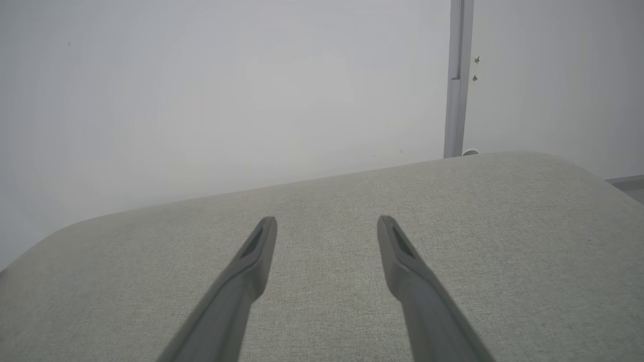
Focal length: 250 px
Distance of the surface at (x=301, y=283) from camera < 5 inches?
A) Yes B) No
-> B
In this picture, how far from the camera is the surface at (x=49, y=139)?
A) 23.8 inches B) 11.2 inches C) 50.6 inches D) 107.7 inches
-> A
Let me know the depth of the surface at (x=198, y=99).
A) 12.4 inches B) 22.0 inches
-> B
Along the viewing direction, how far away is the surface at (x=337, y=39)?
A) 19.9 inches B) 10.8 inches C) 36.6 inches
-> A
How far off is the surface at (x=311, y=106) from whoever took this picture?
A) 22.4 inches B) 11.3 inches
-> A
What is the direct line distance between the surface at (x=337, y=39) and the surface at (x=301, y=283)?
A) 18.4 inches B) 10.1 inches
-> A
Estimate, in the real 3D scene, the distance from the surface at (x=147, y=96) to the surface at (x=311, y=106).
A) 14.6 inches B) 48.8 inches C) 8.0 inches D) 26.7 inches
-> A
